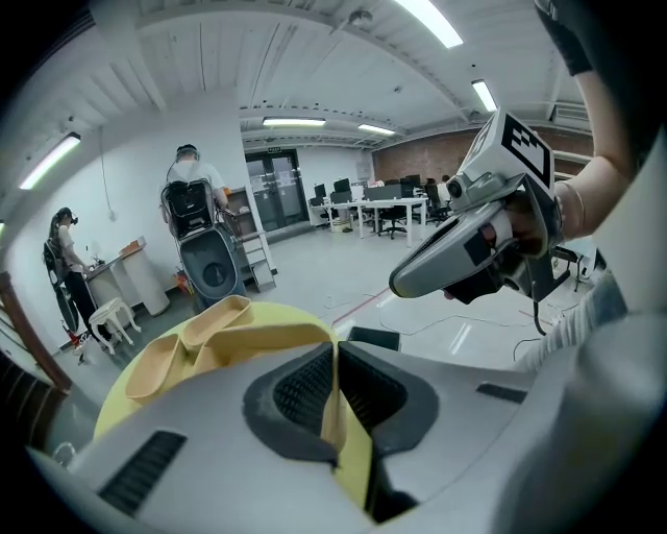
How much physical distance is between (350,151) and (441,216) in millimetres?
3854

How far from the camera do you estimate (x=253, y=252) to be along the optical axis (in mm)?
1715

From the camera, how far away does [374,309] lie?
52.55 inches

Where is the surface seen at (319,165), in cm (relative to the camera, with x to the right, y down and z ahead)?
(-46.2, -331.9, 460.5)

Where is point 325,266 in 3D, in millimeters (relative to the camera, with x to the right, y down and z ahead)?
(-117, -5, 2310)

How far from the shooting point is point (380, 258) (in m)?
2.283

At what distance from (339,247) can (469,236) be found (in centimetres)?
291.7

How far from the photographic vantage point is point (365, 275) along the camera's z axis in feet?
6.192

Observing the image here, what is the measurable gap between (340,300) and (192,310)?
1.499m

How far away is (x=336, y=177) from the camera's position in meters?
4.989

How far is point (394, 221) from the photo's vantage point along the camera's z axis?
305.0cm

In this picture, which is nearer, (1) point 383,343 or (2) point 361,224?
(1) point 383,343

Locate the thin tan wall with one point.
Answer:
[331,403]

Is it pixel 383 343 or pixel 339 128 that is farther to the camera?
pixel 339 128

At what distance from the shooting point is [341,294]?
63.36 inches

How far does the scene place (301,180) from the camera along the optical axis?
4.502 meters

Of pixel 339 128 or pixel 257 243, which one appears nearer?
pixel 257 243

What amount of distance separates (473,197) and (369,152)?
6889 millimetres
